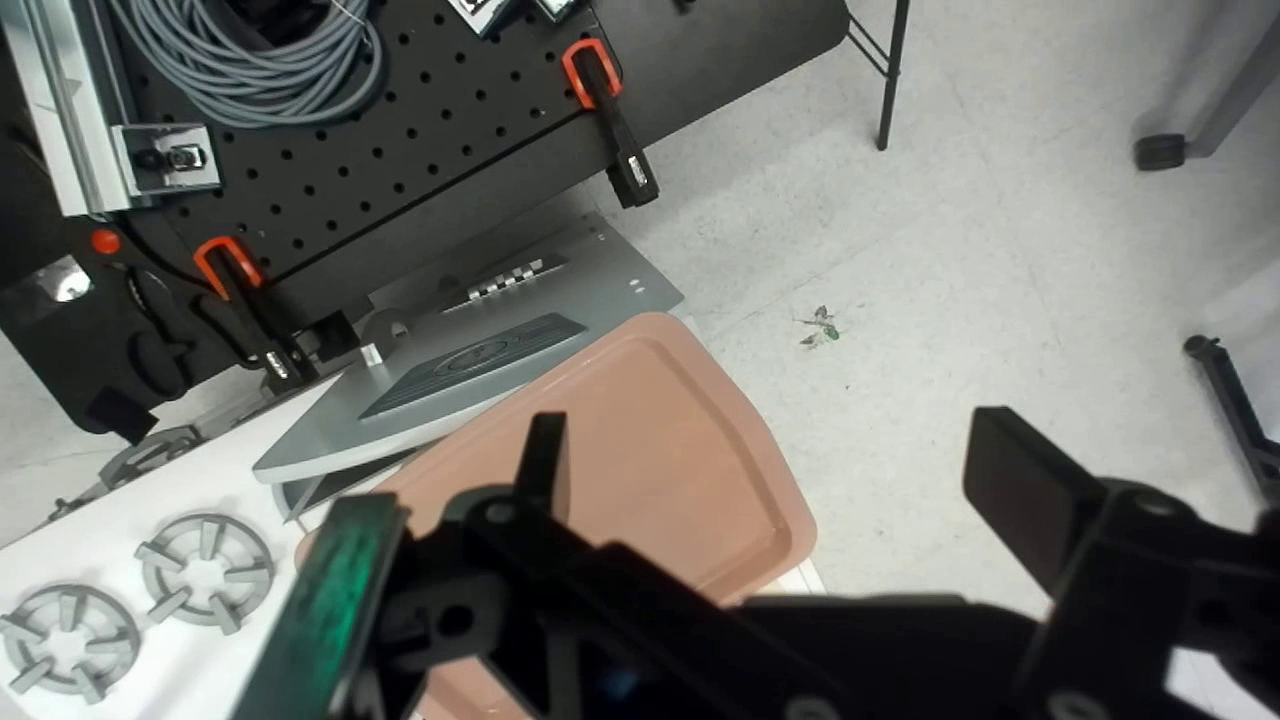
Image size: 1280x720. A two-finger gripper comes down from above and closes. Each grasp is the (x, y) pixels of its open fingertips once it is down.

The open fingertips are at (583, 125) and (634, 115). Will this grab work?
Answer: Yes

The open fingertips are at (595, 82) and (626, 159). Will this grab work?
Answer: No

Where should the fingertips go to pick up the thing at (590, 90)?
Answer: [[586, 130], [635, 113]]

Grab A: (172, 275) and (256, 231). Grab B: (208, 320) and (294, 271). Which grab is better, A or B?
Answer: B

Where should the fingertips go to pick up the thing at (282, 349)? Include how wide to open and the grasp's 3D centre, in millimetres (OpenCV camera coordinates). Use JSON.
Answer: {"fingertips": [[234, 324], [282, 299]], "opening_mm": 36, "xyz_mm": [-249, -31, 481]}

